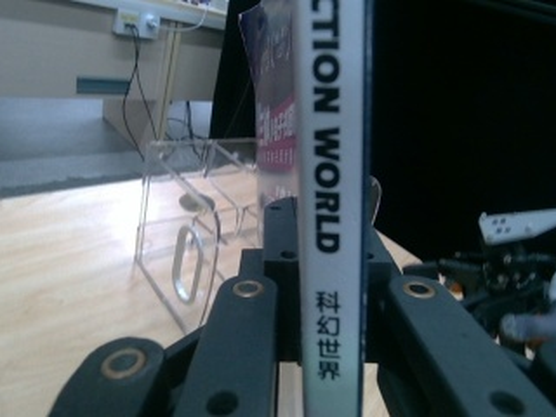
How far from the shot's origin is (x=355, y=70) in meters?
0.05

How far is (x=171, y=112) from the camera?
2.21m

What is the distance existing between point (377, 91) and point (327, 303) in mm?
1396

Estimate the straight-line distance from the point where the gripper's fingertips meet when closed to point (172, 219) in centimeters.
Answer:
32.0

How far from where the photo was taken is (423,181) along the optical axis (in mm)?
1232

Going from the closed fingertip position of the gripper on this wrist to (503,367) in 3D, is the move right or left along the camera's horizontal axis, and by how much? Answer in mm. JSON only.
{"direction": "right", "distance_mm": 24}

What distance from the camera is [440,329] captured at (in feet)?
0.21

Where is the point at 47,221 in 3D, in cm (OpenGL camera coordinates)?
(-27.4, -1.5, -44.1)

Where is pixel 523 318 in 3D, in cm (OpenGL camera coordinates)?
(22.5, -10.1, -34.7)

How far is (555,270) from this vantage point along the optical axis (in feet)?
1.15

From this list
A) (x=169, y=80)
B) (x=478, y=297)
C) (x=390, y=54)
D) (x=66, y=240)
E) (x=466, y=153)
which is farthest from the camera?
(x=169, y=80)

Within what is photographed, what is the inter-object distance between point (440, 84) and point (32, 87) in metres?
1.40

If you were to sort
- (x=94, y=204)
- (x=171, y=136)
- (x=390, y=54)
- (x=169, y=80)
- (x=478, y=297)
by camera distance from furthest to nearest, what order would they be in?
(x=171, y=136), (x=169, y=80), (x=390, y=54), (x=94, y=204), (x=478, y=297)

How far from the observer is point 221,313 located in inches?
2.71

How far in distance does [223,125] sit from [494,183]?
0.82m

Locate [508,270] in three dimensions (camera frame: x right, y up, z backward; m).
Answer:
(0.216, -0.058, -0.356)

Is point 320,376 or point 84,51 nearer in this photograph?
point 320,376

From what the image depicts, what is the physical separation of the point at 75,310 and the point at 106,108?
2.05m

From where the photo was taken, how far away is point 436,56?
116.0 cm

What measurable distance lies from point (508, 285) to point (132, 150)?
6.138 ft

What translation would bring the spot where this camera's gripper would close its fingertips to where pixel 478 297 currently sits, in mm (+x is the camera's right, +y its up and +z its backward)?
(185, -78, -249)

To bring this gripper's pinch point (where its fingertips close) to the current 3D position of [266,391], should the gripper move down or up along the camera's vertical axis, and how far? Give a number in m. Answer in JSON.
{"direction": "down", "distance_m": 0.017}

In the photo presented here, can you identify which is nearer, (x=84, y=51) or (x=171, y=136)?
(x=84, y=51)

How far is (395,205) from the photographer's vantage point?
1.32m

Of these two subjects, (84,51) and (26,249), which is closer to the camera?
(26,249)

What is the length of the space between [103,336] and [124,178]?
4.802 ft

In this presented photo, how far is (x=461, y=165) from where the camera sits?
1.13 meters
